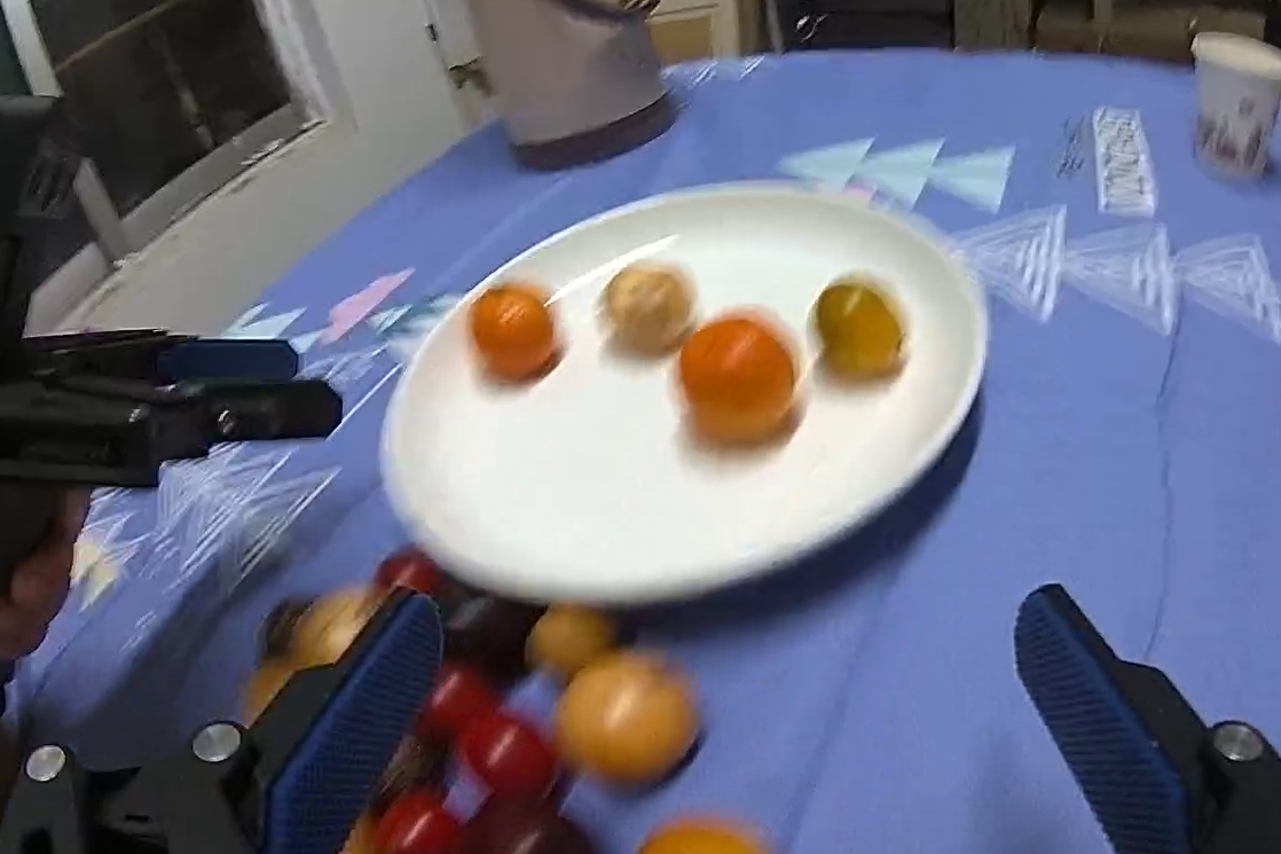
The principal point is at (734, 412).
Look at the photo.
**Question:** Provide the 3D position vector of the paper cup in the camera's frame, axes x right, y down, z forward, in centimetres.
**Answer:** 32.1, -20.1, 31.5

